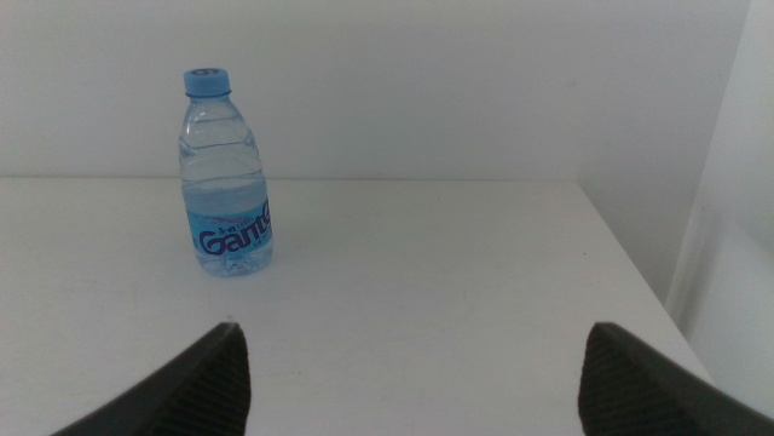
(1) How much length does the bottle seen at column 221, row 170 have? I need it in centimetres.
Solution: Around 16.6 cm
(2) I'm about to grab the bottle seen at column 221, row 170. How wide is it? I need it in centimetres.
Solution: Around 6.2 cm
(3) How far from the camera would you say the bottle seen at column 221, row 170 is? I need it in centimetres.
Solution: Around 42.1 cm
